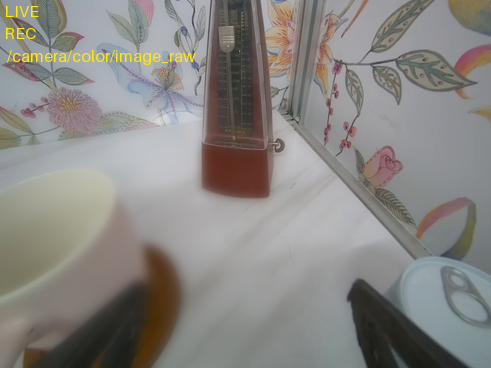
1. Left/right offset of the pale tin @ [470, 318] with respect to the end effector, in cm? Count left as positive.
-12.7
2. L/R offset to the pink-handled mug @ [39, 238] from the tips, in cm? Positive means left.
13.9
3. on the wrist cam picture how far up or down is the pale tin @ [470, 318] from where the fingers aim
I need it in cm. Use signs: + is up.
-3.3
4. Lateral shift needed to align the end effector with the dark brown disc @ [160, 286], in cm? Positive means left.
7.2
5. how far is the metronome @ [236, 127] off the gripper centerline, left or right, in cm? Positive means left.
0.8
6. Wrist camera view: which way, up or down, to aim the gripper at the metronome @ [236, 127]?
up
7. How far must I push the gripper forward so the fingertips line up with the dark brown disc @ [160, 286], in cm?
5.8
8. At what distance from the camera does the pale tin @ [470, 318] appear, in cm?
11.6
